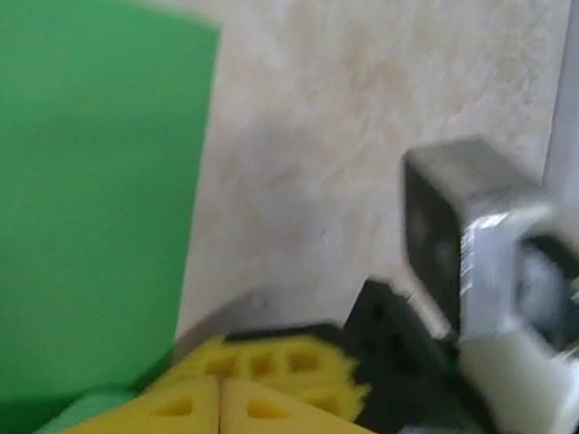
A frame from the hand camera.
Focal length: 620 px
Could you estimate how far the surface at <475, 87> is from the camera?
Approx. 407 millimetres.

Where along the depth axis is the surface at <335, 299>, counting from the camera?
Approx. 285 millimetres.

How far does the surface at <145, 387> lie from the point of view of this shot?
Approx. 184 millimetres.

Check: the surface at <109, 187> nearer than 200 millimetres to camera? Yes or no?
Yes.

